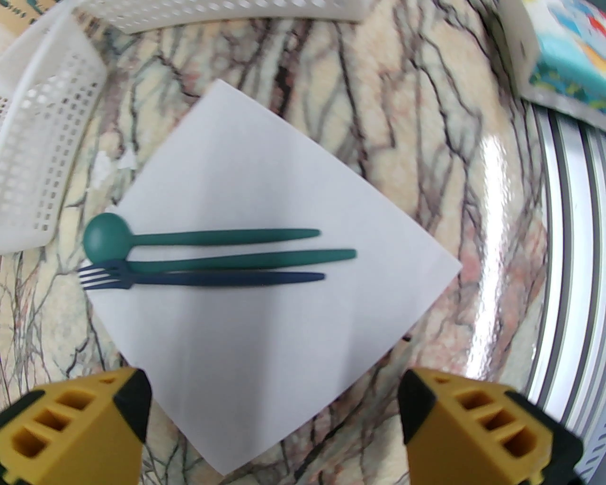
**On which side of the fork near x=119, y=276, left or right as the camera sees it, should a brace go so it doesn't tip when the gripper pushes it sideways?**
left

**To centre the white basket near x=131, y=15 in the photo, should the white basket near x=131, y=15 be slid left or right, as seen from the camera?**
right

